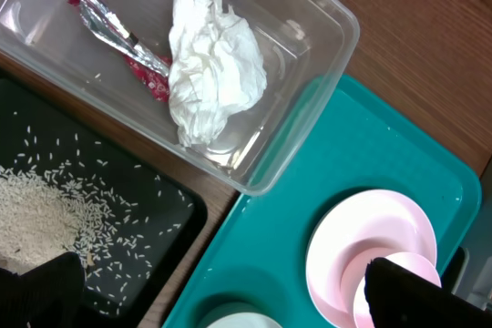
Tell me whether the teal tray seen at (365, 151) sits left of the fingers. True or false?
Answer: false
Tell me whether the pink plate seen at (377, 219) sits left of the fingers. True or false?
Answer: false
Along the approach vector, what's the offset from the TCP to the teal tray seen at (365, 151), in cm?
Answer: 28.3 cm
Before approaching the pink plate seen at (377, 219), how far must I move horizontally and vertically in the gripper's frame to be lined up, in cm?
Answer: 19.8 cm right and 16.0 cm down
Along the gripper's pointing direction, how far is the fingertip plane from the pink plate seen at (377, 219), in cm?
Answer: 24.4 cm
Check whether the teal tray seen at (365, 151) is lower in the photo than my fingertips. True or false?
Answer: false
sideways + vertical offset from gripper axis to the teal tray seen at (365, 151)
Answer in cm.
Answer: 18.2 cm right and 8.1 cm down
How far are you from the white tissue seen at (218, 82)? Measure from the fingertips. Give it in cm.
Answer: 23.2 cm
